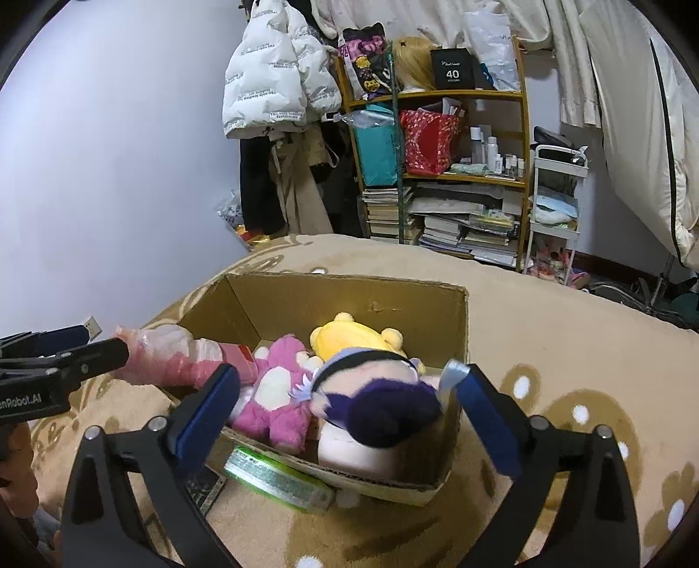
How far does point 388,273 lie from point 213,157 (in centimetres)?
112.6

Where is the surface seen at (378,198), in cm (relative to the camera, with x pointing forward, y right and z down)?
(105.2, 12.2, -37.2)

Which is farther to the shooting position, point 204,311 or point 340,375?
point 204,311

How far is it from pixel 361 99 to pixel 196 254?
101.6cm

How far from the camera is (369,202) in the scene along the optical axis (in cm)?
109.3

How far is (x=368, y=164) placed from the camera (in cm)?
97.4

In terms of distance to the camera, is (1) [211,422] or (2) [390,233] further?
(2) [390,233]

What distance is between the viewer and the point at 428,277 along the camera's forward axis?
404 millimetres

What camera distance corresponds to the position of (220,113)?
1.001 metres

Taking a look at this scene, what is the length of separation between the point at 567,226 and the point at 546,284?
60.6 cm

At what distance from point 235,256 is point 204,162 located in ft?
1.705

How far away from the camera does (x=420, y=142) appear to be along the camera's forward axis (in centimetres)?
85.9

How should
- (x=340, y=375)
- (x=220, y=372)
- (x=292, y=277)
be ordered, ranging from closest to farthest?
1. (x=220, y=372)
2. (x=340, y=375)
3. (x=292, y=277)

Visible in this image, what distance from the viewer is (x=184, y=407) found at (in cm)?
7.3

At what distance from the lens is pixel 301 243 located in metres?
0.606

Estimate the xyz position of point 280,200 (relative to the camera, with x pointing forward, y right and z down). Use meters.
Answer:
(1.127, -0.304, -0.396)

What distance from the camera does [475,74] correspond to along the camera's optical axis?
645mm

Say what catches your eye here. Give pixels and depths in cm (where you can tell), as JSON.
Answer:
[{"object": "doll", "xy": [376, 393], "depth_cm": 12.1}, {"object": "pink plush", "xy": [275, 402], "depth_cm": 20.7}, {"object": "pale pink cushion", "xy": [358, 446]}, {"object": "yellow plush", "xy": [350, 337], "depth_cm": 21.8}, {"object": "green pack", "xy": [280, 481], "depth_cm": 15.0}]
